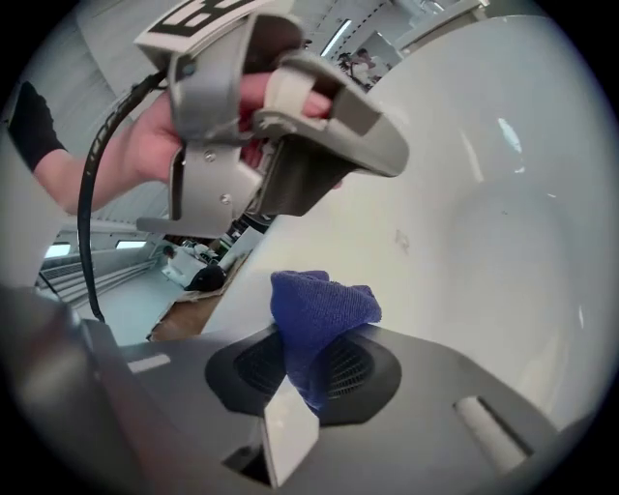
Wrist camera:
- From this vantage point, how far off is the surface at x=365, y=273? (in inches)
- 9.0 inches
- Determine the additional camera distance of the surface at x=368, y=170 over the surface at x=192, y=191. (in inches)
- 1.6 inches
- What distance separates the surface at x=246, y=173 from the surface at x=192, y=191? (in inches)
- 1.3 inches
- What's the 3D distance the surface at x=272, y=210 to the surface at x=365, y=273? (in inches)
- 7.1 inches
- How far does the camera sit from the surface at x=442, y=238? (in inches)
- 14.7 inches
- Distance of the surface at x=272, y=210 from camera < 2 inches?
- No
